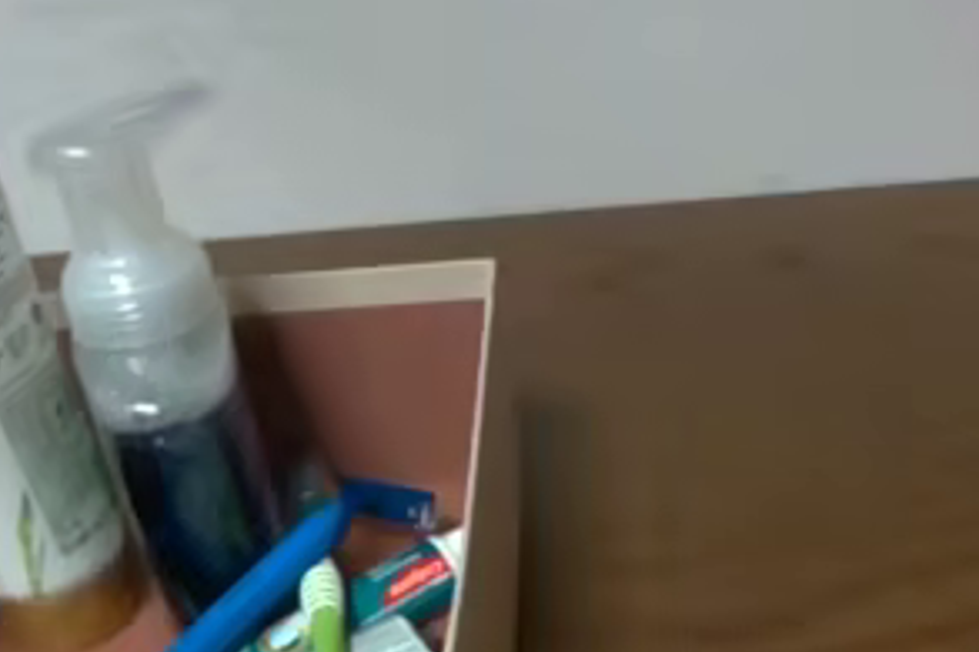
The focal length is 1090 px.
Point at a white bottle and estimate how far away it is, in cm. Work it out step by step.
Position in the image: (138, 285)
Opposite edges: (79, 370), (230, 343)
Size in pixels = √((230 − 79)² + (370 − 343)²) = 153 px
Physical size ≈ 4.2 cm
Depth = focal length × physical size / size in pixels = 1090 × 4.2 / 153 = 29.9 cm
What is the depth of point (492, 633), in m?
0.27
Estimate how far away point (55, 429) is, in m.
0.32
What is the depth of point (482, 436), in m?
0.28
